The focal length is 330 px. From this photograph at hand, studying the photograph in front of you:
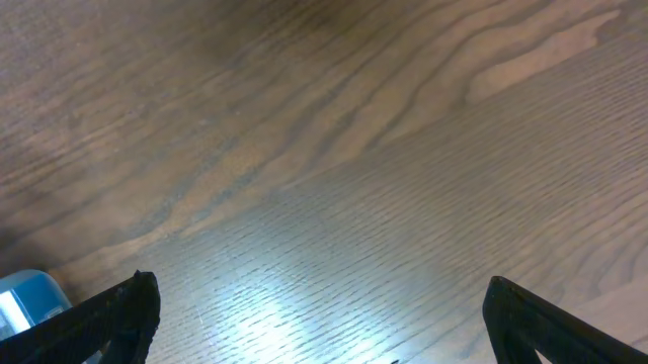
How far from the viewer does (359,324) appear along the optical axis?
24.5cm

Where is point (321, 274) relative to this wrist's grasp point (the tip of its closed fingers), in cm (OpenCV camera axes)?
(0.1, 3.4, 14.4)

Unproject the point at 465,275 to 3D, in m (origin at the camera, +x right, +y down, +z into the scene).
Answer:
(0.108, 0.071, 0.246)

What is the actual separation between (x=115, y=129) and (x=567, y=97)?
0.317 metres

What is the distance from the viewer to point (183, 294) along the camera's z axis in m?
0.235

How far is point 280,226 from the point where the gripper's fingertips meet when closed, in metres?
0.141

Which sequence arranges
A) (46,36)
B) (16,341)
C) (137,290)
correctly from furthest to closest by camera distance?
(46,36), (137,290), (16,341)

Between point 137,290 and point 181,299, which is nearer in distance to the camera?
point 137,290

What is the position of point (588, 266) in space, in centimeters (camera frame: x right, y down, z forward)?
(20.7, 6.6, 25.1)

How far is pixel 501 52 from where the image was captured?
0.228m

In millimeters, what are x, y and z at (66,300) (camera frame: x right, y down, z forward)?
(-172, 81, 220)

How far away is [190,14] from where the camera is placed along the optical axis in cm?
21.4

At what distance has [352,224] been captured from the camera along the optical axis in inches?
9.30

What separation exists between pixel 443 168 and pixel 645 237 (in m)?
0.170

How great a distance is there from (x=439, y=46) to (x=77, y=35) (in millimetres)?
240

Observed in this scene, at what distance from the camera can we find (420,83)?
0.746 ft

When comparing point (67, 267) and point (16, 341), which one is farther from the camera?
point (67, 267)

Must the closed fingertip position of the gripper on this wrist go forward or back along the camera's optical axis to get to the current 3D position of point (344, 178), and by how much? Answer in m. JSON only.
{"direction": "forward", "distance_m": 0.137}

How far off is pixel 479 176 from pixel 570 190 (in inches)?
2.85

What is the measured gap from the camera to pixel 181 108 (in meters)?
0.220

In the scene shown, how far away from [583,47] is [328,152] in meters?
0.196

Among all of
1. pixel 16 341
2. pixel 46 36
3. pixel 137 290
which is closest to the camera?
pixel 16 341

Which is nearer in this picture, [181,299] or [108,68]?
[108,68]

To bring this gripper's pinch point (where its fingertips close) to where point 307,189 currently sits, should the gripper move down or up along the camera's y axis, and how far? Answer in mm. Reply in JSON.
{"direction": "up", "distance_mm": 29}

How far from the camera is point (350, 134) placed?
229mm

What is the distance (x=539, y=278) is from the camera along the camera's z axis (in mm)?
250

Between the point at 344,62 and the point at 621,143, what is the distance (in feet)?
0.700
